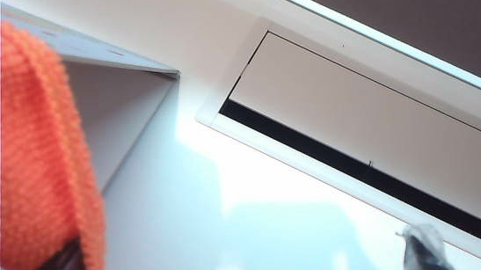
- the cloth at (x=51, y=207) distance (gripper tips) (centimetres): 4.4
